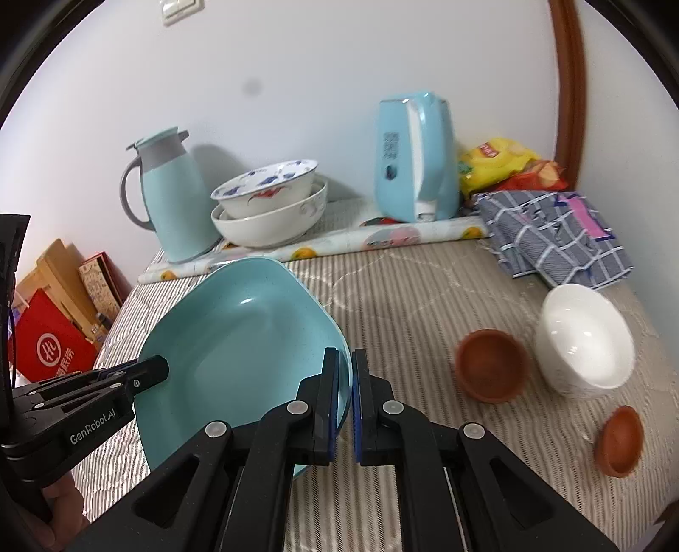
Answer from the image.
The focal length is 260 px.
**Question:** Depth of the point at (371, 215) from the viewer?
A) 17.5 in
B) 80.0 in
C) 37.5 in
**Answer:** A

**Question:** Depth of the point at (148, 291) from the viewer?
A) 14.7 in
B) 8.7 in
**Answer:** A

**Question:** Depth of the point at (539, 262) from the viewer?
A) 9.7 in
B) 4.9 in
**Answer:** A

**Question:** Depth of the point at (186, 93) from the viewer?
A) 26.8 in
B) 12.9 in
**Answer:** B

**Question:** Depth of the point at (201, 230) from the viewer?
A) 8.1 in
B) 16.1 in
**Answer:** B

